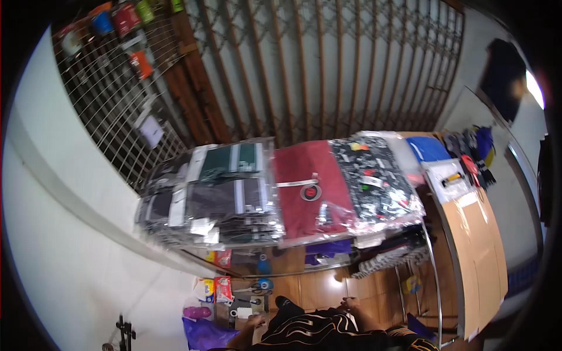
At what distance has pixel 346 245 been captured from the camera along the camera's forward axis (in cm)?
91.4

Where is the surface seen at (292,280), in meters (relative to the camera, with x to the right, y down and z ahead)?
(0.124, 0.856, 1.354)

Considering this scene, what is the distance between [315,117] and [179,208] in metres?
1.535

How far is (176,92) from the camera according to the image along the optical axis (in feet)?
4.337

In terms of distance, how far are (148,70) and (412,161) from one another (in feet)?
4.910

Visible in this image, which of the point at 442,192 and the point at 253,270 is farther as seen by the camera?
the point at 253,270

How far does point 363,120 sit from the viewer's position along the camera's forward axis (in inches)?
64.55

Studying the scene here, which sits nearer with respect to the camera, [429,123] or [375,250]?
[375,250]

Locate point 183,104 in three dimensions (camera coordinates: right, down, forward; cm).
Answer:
(-90.3, -72.1, 143.7)

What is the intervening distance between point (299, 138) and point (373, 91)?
937mm

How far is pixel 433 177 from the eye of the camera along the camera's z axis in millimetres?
654

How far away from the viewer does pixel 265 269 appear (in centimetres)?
143.6

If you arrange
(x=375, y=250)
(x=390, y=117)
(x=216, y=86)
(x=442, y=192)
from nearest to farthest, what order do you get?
(x=442, y=192) < (x=375, y=250) < (x=216, y=86) < (x=390, y=117)

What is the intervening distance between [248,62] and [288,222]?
129.7 centimetres

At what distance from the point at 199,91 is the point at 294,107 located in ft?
2.867

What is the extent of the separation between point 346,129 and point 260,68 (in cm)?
106.7

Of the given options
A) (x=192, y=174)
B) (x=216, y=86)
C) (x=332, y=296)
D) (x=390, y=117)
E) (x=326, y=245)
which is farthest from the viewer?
(x=390, y=117)

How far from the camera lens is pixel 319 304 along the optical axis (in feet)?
3.965

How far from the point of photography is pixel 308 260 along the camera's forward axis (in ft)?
3.441

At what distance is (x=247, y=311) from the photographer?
0.944 metres

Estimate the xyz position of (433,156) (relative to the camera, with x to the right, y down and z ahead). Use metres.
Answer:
(0.995, -0.148, 0.813)

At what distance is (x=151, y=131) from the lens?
684mm

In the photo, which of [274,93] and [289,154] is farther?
[274,93]
